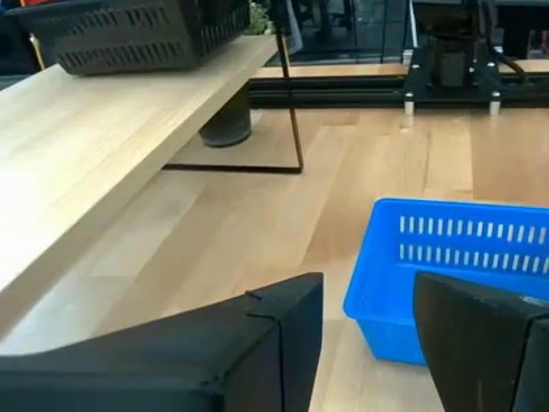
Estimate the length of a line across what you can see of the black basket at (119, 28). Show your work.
Actual size ≈ 17.3 cm
Edges: (32, 33), (248, 18)
Size in pixels = √((248 - 32)² + (33 - 18)²) = 217 px
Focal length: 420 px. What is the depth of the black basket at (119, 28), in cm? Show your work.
Distance from the camera = focal length × actual size / size in pixels = 420 × 17.3 / 217 = 33.5 cm
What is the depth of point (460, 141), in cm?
50.8
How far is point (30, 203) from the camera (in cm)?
19.6
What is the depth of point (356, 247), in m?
0.376
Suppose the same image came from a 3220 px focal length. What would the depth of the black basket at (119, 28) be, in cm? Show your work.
Distance from the camera = focal length × actual size / size in pixels = 3220 × 17.3 / 217 = 256.7 cm
